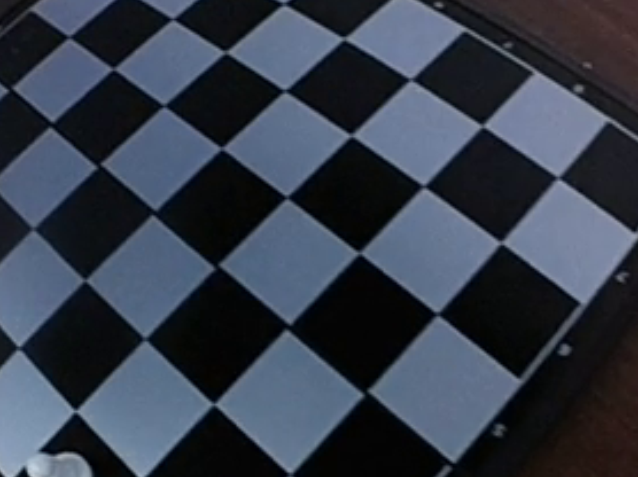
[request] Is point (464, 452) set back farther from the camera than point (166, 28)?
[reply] No.
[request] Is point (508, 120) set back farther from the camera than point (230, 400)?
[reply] Yes.
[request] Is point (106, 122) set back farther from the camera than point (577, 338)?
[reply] Yes.
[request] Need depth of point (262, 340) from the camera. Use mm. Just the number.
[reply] 234
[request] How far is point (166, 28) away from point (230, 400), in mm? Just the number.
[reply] 155
